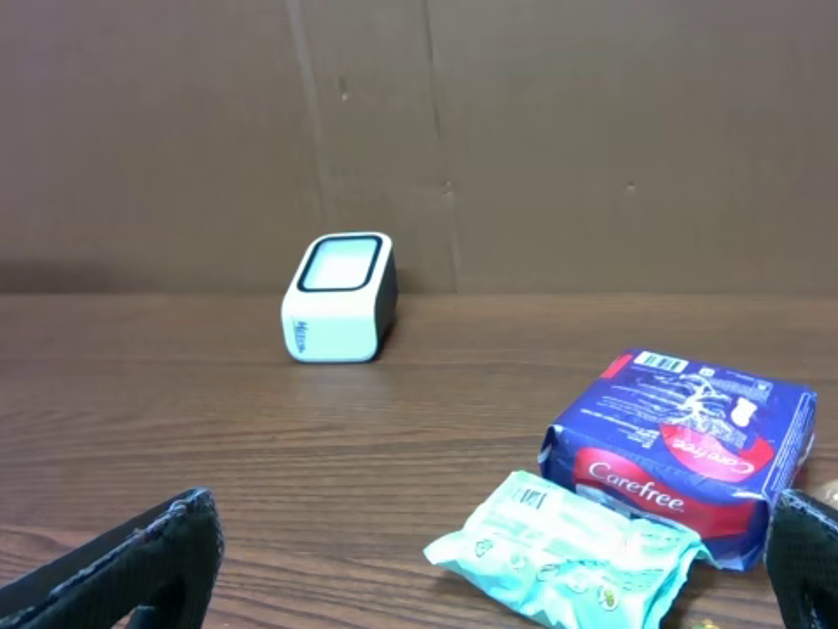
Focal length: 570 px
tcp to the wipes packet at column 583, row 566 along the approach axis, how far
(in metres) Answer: About 0.124 metres.
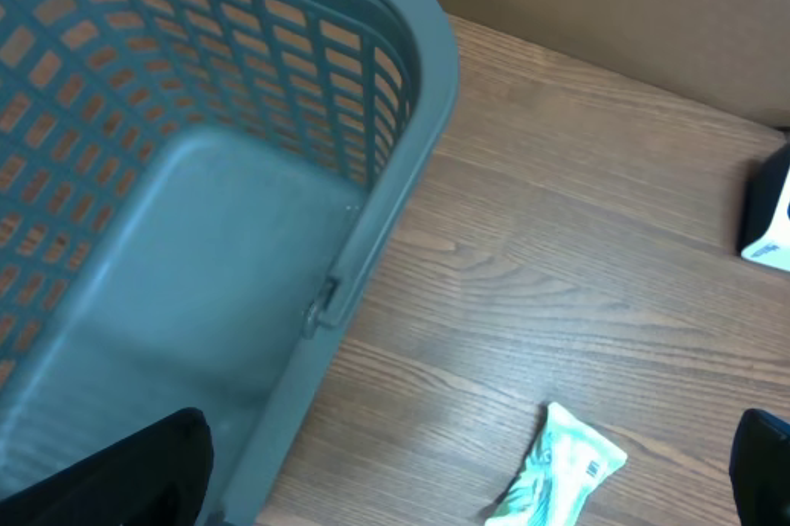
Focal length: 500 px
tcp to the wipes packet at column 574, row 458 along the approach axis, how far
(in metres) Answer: About 0.247 metres.
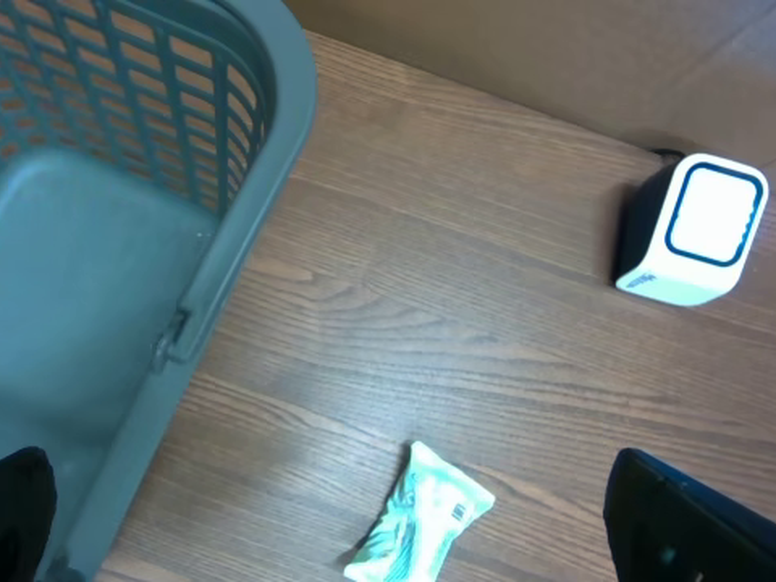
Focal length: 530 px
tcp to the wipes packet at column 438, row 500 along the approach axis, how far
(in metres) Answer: About 0.247 metres.
